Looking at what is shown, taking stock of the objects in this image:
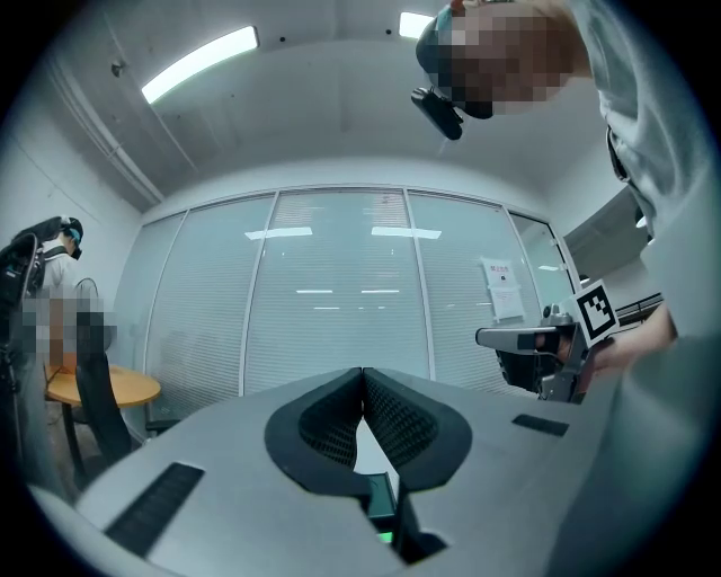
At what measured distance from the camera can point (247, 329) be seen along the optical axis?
984 millimetres

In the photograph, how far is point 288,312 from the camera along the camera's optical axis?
3.430ft

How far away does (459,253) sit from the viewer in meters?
1.282

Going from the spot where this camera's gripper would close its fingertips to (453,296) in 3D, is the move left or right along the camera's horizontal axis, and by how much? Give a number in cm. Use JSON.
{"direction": "right", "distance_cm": 66.6}

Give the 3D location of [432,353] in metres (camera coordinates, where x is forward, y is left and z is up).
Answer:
(1.001, -0.456, -0.425)

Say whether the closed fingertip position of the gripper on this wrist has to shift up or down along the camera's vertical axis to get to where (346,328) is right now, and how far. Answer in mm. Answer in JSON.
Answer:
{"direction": "down", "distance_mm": 205}

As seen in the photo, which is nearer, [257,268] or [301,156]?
[257,268]

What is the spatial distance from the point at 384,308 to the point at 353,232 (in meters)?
0.628

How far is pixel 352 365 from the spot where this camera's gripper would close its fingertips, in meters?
0.942

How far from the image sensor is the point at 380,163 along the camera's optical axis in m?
1.622

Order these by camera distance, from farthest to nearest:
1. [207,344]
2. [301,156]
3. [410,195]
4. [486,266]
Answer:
1. [301,156]
2. [410,195]
3. [486,266]
4. [207,344]

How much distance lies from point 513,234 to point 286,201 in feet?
7.607

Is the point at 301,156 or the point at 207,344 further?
the point at 301,156

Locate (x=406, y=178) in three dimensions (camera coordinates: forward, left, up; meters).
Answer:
(1.550, -0.467, 1.117)

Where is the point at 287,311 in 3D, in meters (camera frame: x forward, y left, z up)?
(1.047, 0.472, -0.160)

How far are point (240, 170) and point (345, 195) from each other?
145.5 centimetres

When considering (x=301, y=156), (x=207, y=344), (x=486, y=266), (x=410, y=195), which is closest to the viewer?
(x=207, y=344)

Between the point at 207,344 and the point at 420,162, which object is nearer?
the point at 207,344

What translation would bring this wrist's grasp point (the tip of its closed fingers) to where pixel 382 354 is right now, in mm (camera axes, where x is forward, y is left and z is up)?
(879, -124, -358)

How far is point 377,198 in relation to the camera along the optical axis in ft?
4.685

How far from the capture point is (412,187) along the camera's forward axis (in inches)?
58.78

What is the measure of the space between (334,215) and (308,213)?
22.4 centimetres

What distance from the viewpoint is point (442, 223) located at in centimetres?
137.7

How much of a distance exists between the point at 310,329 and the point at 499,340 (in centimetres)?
99.2

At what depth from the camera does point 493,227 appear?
142.9 centimetres

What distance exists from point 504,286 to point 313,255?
158.1 cm

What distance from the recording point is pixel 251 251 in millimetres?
1191
